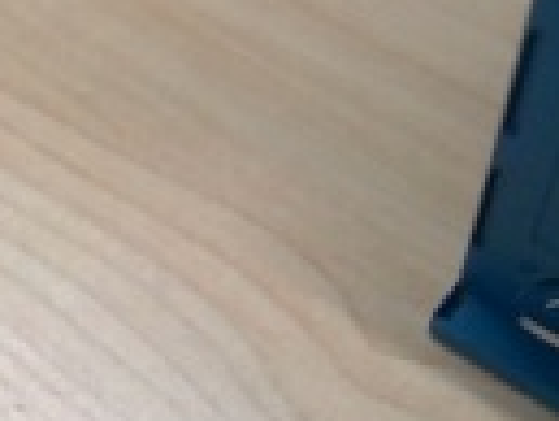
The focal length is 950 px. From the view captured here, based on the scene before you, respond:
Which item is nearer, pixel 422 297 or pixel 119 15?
pixel 422 297

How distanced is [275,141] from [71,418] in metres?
0.094

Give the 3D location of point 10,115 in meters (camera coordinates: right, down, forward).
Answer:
(-0.077, -0.027, 0.263)

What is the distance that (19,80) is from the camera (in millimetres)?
271

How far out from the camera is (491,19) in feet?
0.944

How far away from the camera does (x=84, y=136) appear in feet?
0.845

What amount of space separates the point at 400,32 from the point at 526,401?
0.400 feet

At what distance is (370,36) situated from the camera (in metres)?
0.283

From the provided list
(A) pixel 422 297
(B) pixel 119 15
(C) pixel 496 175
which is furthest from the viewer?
(B) pixel 119 15

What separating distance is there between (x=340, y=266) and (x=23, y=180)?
8.7 cm

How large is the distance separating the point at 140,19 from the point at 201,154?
6.0 centimetres

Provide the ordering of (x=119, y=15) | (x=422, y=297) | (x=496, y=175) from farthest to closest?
(x=119, y=15), (x=422, y=297), (x=496, y=175)

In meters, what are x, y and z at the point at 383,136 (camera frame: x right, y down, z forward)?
(0.028, -0.020, 0.258)

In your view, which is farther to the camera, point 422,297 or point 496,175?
point 422,297

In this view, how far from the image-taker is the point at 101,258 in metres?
0.232

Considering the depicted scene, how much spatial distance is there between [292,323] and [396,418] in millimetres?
33

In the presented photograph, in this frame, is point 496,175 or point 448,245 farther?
point 448,245

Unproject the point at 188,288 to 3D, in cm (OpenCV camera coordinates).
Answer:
(-2.2, 1.9, 22.7)

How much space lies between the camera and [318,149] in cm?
25.5

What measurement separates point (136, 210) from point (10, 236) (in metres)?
0.033

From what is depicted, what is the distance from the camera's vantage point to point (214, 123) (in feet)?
0.855

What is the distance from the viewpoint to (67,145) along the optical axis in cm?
25.6

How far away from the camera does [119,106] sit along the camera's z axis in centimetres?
26.5
